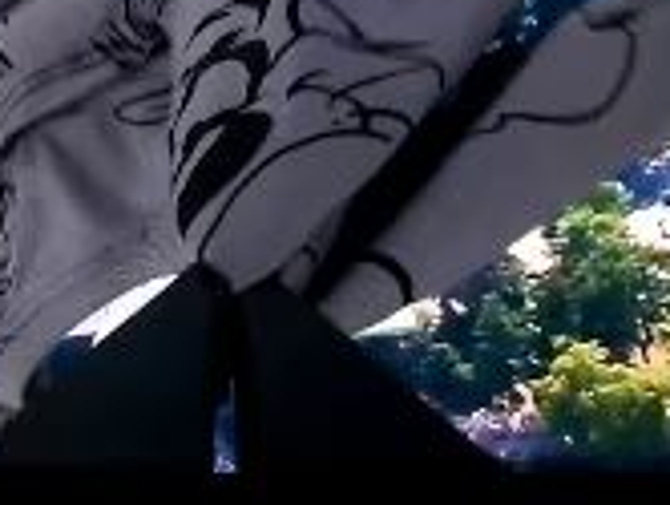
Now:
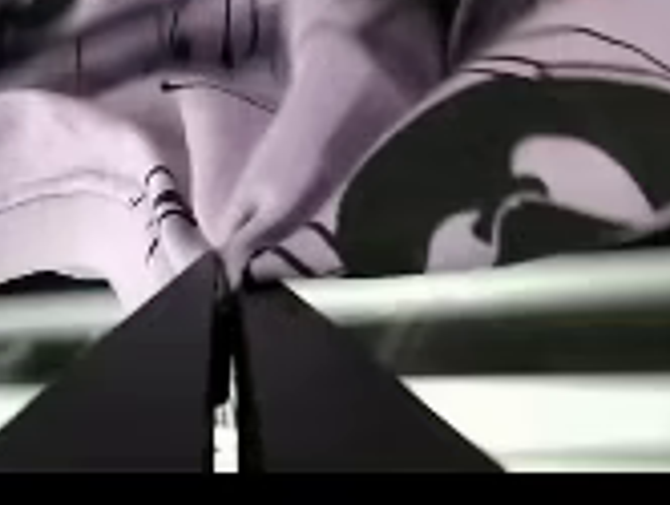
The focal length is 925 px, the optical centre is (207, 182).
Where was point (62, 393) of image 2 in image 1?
on the gripper
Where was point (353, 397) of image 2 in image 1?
on the gripper
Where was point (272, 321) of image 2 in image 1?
on the gripper
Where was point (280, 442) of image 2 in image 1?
on the gripper
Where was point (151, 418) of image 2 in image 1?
on the gripper
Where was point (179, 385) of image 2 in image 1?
on the gripper
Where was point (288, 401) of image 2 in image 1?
on the gripper
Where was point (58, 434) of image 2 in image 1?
on the gripper
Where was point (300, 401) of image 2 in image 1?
on the gripper
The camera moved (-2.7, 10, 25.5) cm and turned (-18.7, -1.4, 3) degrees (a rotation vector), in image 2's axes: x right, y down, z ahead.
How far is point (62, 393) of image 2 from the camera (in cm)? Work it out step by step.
Same point in image 1: it moves with the camera, so can't triangulate
Depth by eye ≈ 10.9 cm
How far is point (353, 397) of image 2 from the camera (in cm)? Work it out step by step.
Same point in image 1: it moves with the camera, so can't triangulate
Depth by eye ≈ 10.8 cm
